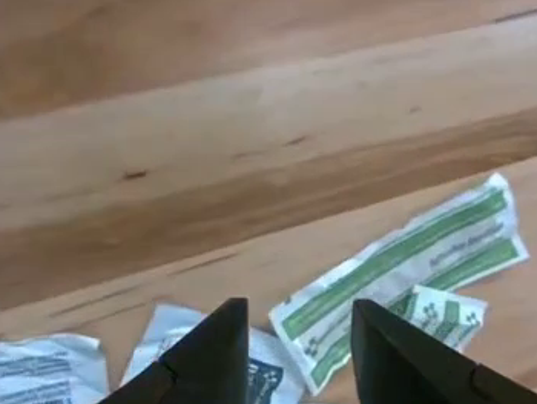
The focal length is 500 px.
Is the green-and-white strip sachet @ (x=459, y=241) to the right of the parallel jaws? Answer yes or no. yes
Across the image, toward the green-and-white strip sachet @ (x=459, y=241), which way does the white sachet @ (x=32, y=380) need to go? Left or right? right
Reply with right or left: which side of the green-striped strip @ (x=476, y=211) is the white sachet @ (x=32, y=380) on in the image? left
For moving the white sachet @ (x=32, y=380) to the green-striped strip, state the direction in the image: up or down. up
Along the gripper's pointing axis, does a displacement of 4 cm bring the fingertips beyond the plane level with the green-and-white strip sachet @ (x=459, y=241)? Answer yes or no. no
